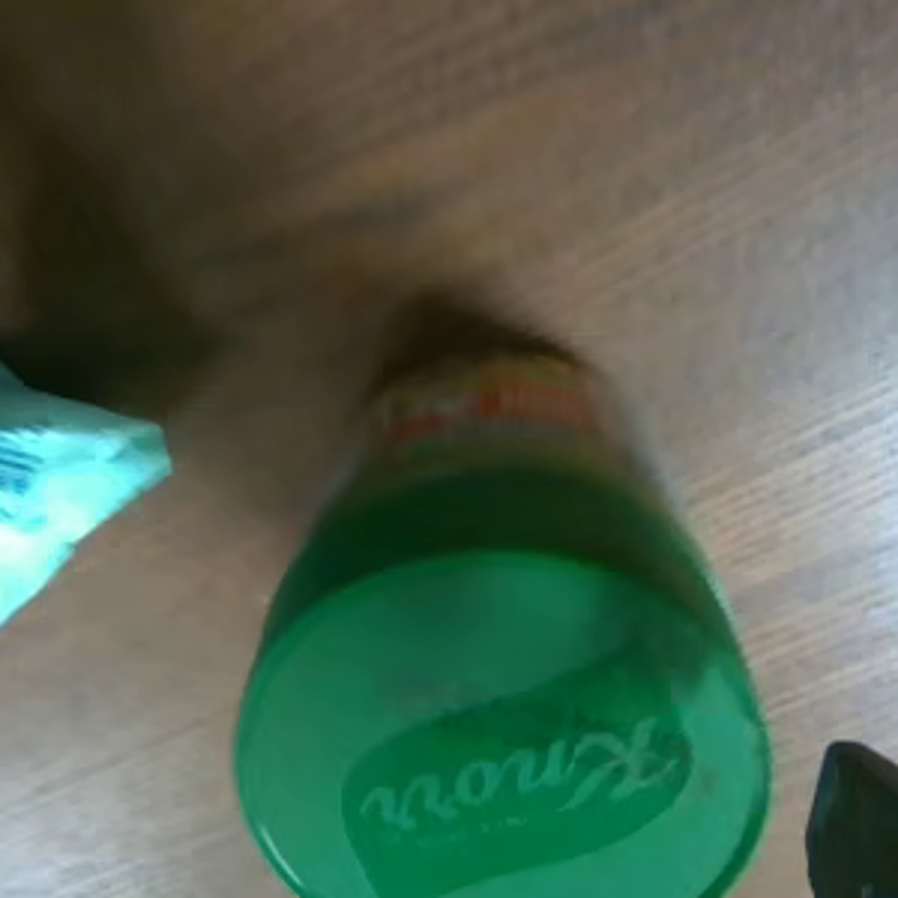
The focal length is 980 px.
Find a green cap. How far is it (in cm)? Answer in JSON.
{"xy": [507, 743], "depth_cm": 11.7}
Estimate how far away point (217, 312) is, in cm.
18.9
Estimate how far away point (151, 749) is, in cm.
23.0
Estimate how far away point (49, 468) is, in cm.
17.7
